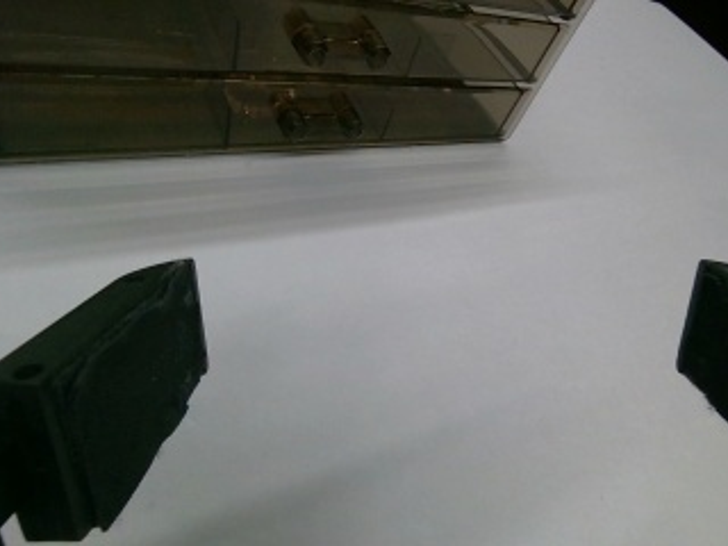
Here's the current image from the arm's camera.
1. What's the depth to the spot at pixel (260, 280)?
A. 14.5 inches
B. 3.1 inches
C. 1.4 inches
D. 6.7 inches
D.
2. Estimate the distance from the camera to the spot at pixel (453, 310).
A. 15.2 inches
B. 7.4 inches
B.
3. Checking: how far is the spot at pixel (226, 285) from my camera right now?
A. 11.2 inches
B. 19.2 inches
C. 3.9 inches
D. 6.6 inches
D.
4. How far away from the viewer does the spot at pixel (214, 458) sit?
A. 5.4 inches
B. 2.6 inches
A.
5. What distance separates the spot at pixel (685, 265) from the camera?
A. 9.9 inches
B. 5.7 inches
A.
